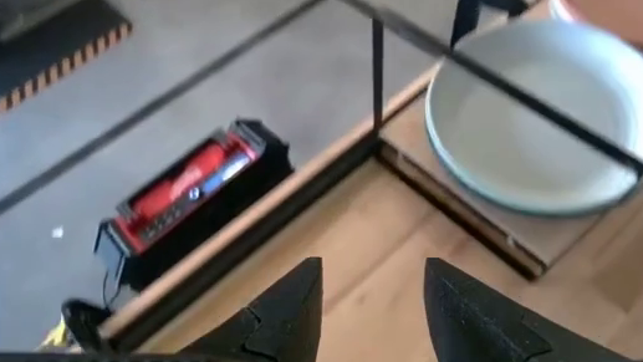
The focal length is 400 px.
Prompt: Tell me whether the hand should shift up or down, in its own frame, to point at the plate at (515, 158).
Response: down

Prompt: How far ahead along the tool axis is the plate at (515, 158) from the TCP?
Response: approximately 27.1 cm

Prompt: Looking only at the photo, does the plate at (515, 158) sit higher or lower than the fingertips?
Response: higher

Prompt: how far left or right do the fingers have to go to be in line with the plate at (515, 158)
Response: right by 15.0 cm

